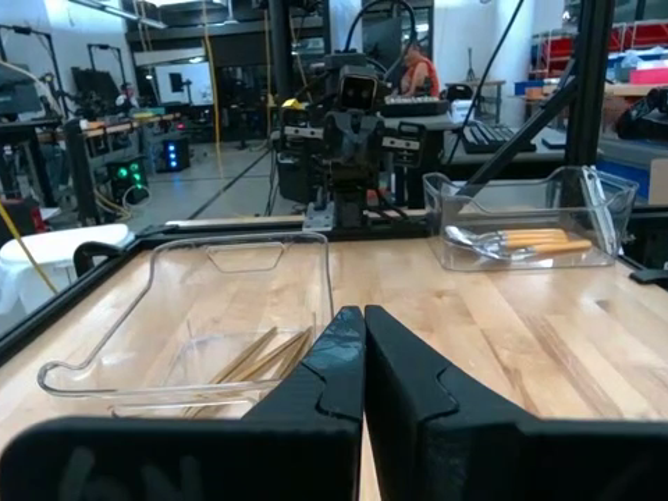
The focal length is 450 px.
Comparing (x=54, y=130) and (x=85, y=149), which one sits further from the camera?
(x=54, y=130)

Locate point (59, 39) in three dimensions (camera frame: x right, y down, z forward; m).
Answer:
(-2.636, -2.023, 4.207)

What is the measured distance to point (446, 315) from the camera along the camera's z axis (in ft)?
1.668

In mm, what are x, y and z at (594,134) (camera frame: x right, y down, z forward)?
(408, -182, 720)

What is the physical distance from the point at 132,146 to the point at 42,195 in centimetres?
89.9

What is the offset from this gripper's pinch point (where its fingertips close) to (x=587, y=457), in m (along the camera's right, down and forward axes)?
(0.014, -0.004, -0.074)

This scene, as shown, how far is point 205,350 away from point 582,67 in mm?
680

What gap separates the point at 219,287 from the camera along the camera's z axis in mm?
614

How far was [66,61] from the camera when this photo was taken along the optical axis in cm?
423.9

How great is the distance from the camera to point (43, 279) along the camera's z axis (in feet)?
4.552

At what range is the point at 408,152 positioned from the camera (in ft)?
1.964

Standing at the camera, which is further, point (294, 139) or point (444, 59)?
point (444, 59)

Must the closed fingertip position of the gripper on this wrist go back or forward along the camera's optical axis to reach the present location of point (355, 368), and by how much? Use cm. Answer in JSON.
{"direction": "back", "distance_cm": 3.6}

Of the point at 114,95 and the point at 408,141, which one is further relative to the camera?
the point at 114,95

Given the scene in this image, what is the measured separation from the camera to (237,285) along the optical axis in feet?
2.021

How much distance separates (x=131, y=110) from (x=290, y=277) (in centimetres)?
439.6

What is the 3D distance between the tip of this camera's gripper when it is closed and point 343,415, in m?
0.052

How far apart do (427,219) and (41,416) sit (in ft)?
1.826

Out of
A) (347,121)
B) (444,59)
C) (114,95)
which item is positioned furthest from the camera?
(114,95)

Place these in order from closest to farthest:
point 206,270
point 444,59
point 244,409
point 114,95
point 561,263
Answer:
point 244,409
point 561,263
point 206,270
point 444,59
point 114,95

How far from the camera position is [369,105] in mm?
591

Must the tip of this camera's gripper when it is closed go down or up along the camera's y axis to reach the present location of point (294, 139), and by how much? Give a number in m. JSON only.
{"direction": "up", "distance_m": 0.162}

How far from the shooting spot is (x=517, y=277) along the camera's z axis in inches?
23.32

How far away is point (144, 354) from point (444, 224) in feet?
1.367

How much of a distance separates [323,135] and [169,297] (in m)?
0.294

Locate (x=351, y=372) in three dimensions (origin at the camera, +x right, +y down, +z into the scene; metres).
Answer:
(0.003, 0.019, 0.072)

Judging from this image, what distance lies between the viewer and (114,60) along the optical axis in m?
4.503
